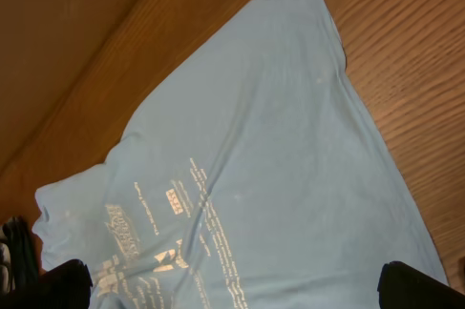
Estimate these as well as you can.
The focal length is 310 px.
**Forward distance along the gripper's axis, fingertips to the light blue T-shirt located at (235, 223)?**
11.6 inches.

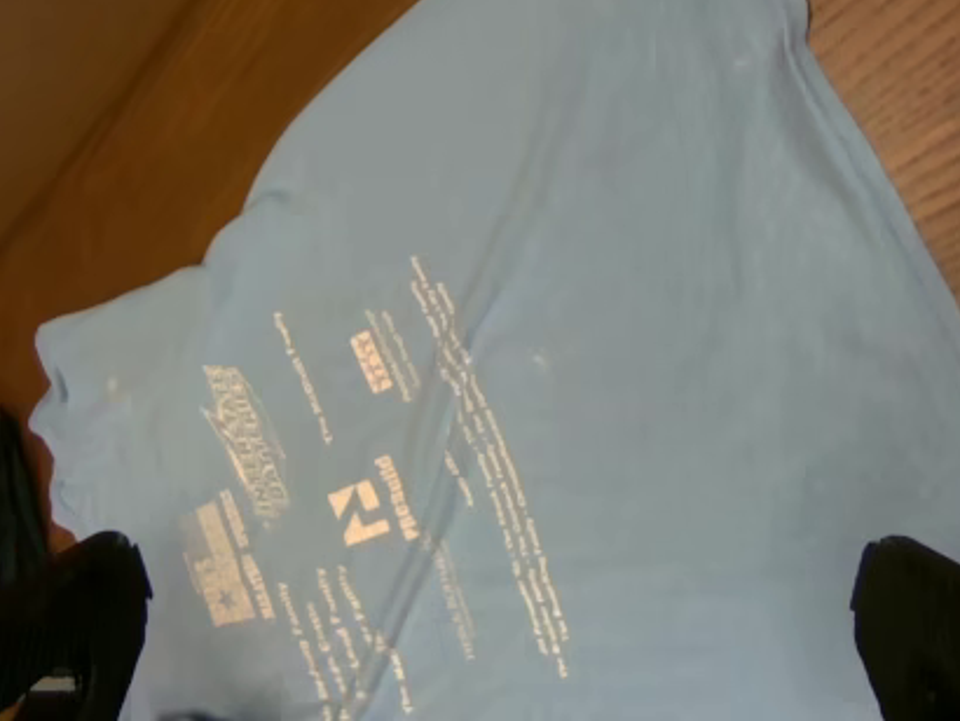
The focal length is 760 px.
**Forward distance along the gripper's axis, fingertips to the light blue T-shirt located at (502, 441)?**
11.9 inches.

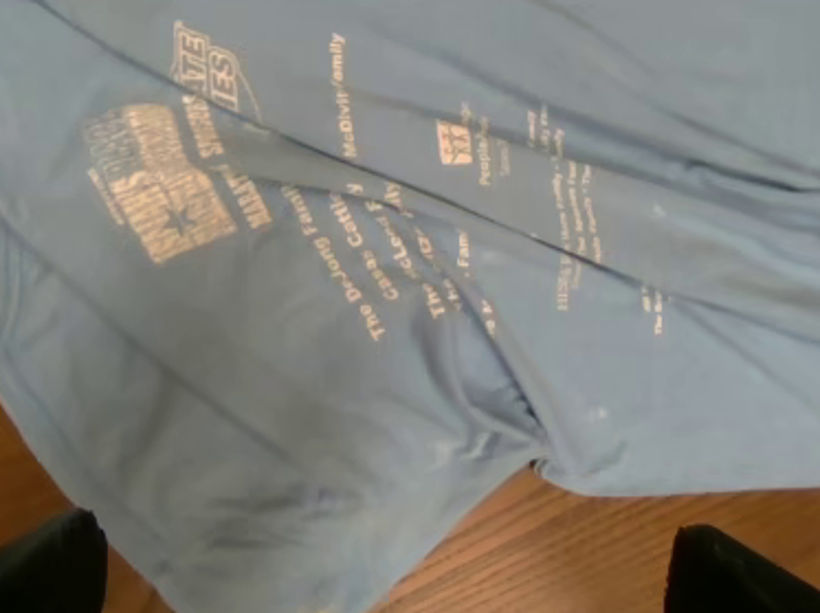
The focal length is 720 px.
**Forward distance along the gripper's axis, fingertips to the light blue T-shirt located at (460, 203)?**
12.9 inches.

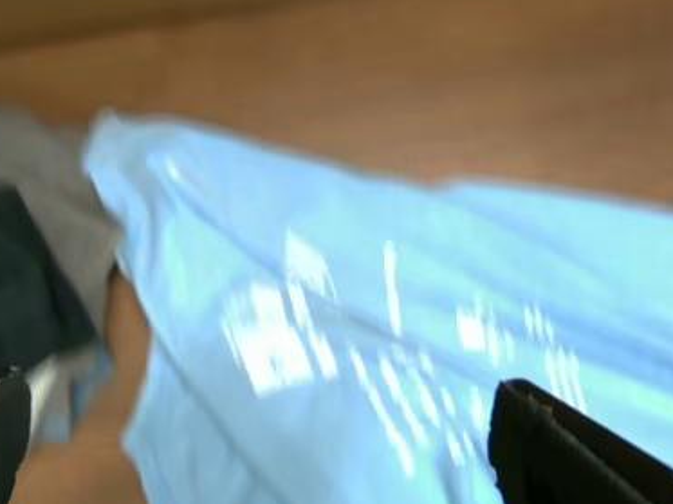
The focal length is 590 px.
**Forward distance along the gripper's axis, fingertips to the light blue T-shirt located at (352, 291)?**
13.3 inches.

